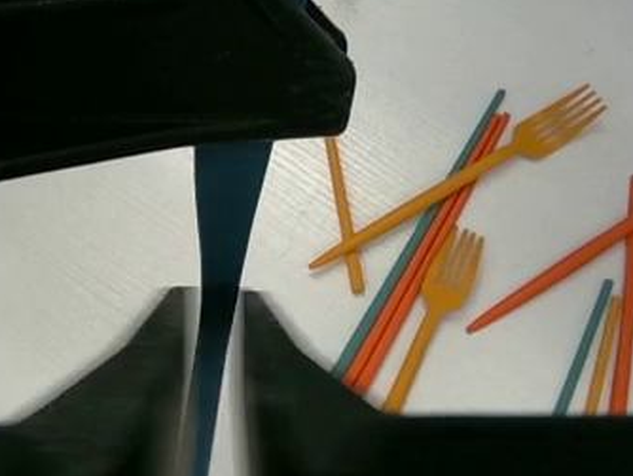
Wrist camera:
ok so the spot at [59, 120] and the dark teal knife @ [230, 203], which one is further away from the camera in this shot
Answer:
The dark teal knife @ [230, 203], it's more distant.
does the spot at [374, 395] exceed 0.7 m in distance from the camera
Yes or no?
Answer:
No
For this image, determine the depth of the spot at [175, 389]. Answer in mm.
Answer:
I'd estimate 105 mm.
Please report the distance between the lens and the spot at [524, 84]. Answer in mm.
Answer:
The depth is 432 mm.
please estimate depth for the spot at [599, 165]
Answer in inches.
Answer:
It's roughly 16.6 in from the lens.
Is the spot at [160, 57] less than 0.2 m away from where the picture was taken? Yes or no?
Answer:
Yes
